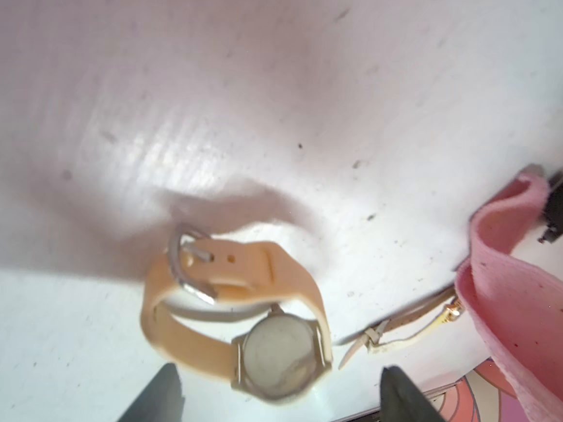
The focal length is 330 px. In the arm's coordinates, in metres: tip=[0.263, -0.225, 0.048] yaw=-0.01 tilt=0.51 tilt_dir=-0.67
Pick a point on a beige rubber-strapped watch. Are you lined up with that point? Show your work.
Beige rubber-strapped watch: at (277, 358)
Where the gripper would land: (237, 278)
Offset right in the image: about 0.005 m
Offset up in the image: about -0.018 m
Image right, in the arm's axes = (cos(yaw), sin(yaw)) = (cos(-0.01), sin(-0.01)) = (1.000, -0.010)
Image up, in the arm's axes = (-sin(yaw), cos(yaw)) = (0.010, 1.000)
Move = offset right * image right + offset up * image up = 0.005 * (1.000, -0.010) + (-0.018) * (0.010, 1.000) = (0.005, -0.018) m
Goal = tip + move = (0.263, -0.225) + (0.005, -0.018) = (0.268, -0.243) m
Length of the move = sqrt(0.005^2 + (-0.018)^2) = 0.019 m
Lined up (within 0.02 m)? 0.019 < 0.02, so yes
